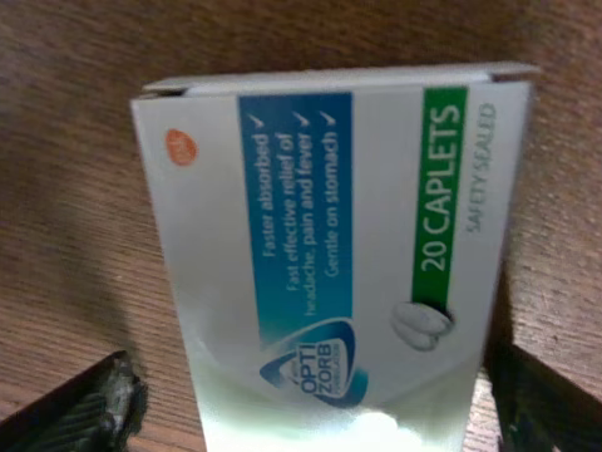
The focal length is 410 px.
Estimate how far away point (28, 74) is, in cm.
7.6
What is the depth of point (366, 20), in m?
0.069
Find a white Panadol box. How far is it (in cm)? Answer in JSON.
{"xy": [331, 173], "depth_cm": 5.3}
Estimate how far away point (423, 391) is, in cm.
6.6
